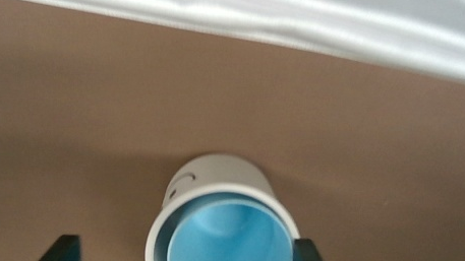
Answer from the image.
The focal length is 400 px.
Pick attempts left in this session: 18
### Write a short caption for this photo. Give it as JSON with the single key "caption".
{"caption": "A white cup with a light blue inside on a plain brown surface"}

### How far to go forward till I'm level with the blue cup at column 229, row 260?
around 0.13 metres

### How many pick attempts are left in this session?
18 pick attempts

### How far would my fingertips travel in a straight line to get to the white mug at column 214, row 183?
around 0.08 metres

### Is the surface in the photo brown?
Yes, the surface is brown.

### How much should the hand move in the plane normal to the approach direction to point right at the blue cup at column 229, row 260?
0.02 metres to the right, 0.06 metres down

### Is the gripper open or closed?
The gripper is open, with its dark fingertips apart at the bottom edge.

